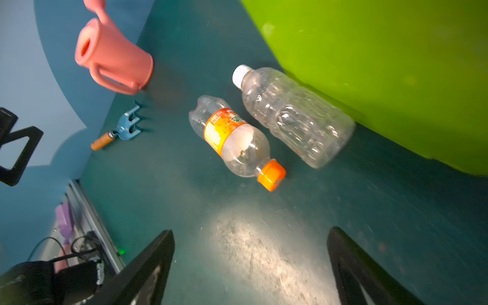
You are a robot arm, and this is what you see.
Of the white cap near column 243, row 69 and the bottle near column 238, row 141, which would the gripper's fingertips have to travel a shorter distance to reach?
Options: the white cap | the bottle

the bottle

State whether the orange cap near column 273, row 173 appears to the left or right of the gripper in the photo.
Options: right | left

right

Down or up in the picture: which way must the white cap near column 243, row 69 go to end up at the orange cap near column 273, row 173?
Options: up | down

down

If the gripper were moved 2 inches forward, would its fingertips pass beyond the orange cap near column 273, row 173?
Options: Yes | No

No

